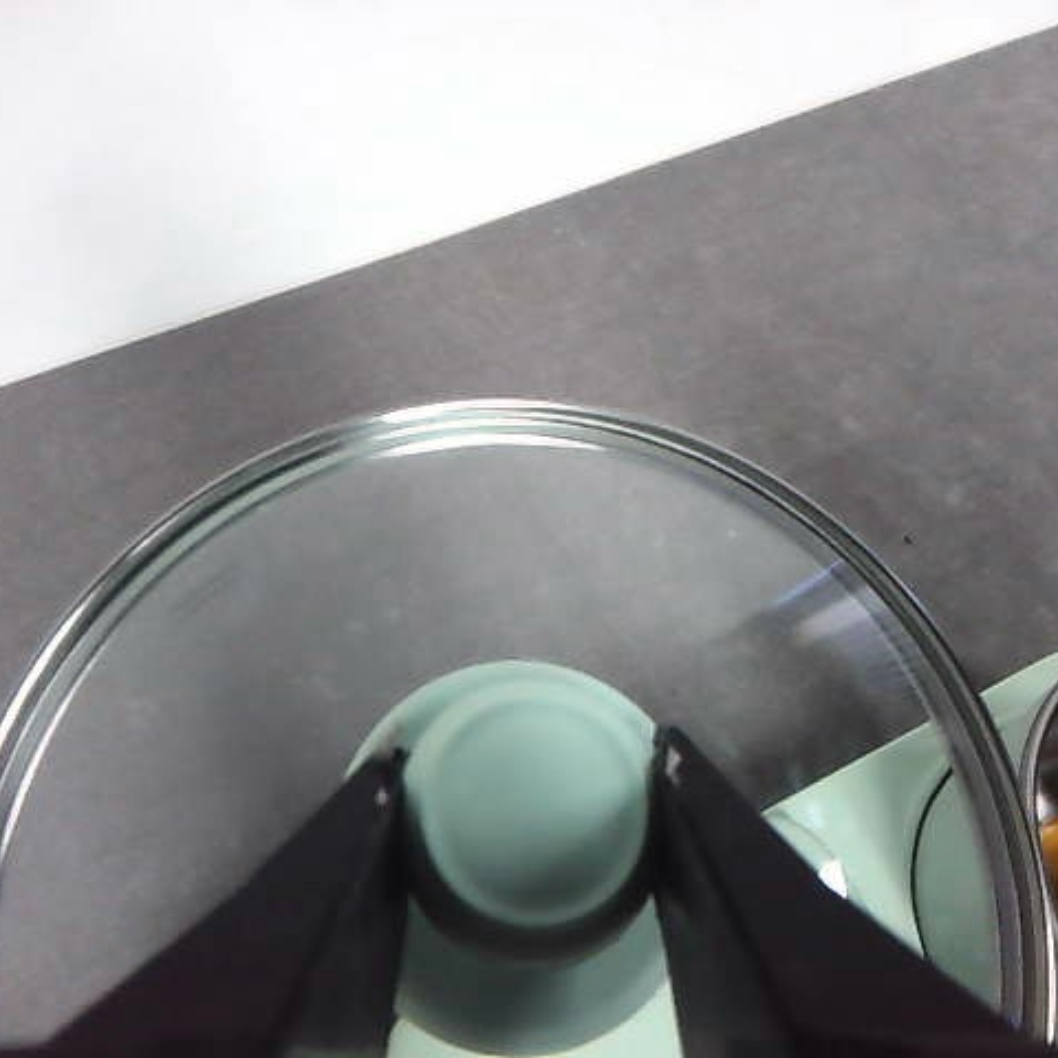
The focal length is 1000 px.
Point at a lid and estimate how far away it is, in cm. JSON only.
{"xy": [633, 571], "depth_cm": 48.0}
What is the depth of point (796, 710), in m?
0.45
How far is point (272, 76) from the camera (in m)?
0.46
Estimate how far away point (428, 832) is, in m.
0.10
